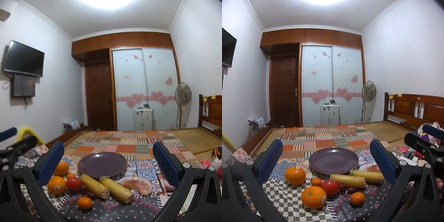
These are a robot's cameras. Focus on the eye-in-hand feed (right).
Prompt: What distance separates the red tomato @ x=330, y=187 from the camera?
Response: 21.7 centimetres

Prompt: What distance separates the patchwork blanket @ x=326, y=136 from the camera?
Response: 115.5 centimetres

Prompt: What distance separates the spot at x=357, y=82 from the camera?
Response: 243.7 centimetres

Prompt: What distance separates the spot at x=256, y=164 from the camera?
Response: 6.3 centimetres

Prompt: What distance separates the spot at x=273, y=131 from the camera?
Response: 123.3 centimetres

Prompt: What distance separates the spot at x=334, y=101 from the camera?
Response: 214.8 centimetres

